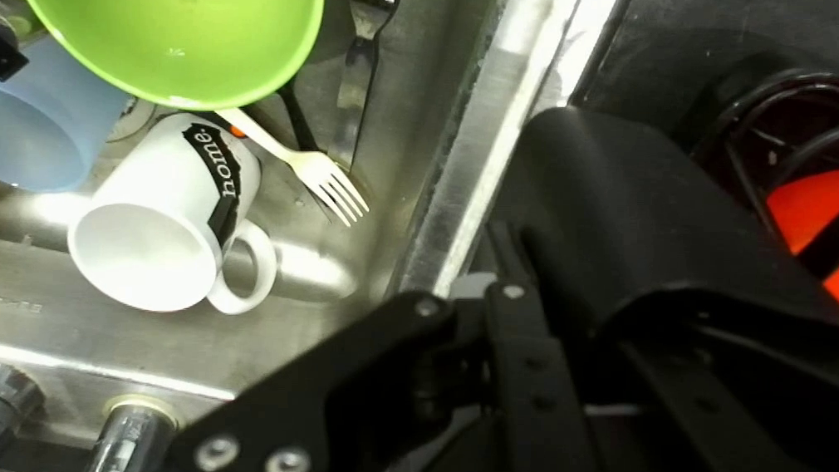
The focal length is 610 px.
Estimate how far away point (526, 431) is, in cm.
7.9
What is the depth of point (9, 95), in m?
0.365
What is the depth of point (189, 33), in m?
0.334
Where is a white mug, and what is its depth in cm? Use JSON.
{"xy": [154, 234], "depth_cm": 36.5}
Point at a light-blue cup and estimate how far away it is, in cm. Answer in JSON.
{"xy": [25, 125], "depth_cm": 38.1}
